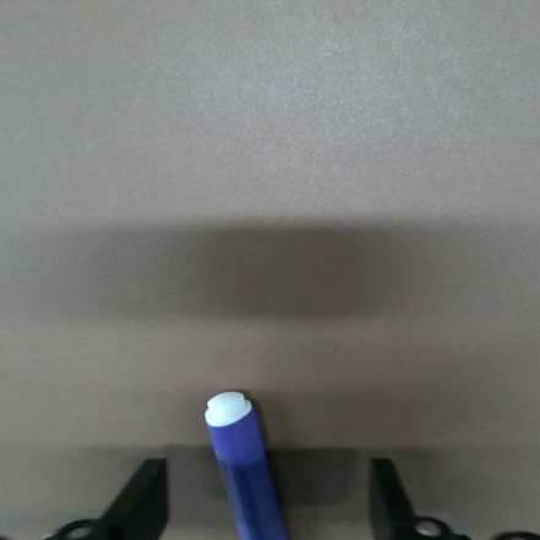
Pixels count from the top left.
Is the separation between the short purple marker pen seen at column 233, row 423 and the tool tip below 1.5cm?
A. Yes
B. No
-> B
